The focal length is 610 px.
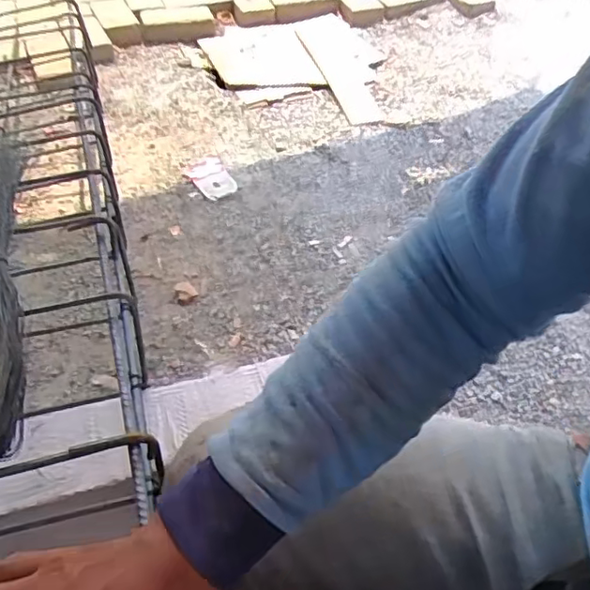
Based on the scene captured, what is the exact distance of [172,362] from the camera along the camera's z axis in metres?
0.922

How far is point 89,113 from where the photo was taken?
101.8 cm

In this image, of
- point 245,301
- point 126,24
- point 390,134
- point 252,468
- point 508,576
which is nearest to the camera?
point 252,468

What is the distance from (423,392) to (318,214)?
86.6cm

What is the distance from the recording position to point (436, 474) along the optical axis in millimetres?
462

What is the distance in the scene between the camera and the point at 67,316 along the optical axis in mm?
994

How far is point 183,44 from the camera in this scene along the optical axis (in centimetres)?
171.9

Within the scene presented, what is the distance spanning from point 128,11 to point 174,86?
20.40 inches

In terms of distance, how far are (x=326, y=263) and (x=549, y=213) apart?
0.815 m

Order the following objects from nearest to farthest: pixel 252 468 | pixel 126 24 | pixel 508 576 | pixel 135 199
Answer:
pixel 252 468
pixel 508 576
pixel 135 199
pixel 126 24

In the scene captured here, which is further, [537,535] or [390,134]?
[390,134]

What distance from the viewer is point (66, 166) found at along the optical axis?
1279 mm

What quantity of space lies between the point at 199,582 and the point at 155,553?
26mm

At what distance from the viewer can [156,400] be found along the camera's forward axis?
25.27 inches

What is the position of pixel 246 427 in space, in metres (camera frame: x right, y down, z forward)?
(-0.026, 0.071, 0.328)

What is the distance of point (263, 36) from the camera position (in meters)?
1.772

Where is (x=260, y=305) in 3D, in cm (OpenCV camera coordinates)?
(-5.9, 1.7, 102.2)

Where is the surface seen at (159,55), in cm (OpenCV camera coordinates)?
(-37.5, -66.4, 165.7)

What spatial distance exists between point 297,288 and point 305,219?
0.565 ft

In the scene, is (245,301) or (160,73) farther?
(160,73)

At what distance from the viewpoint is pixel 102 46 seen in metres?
1.597

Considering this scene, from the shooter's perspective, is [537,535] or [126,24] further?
[126,24]

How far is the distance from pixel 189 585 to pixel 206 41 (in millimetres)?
1731
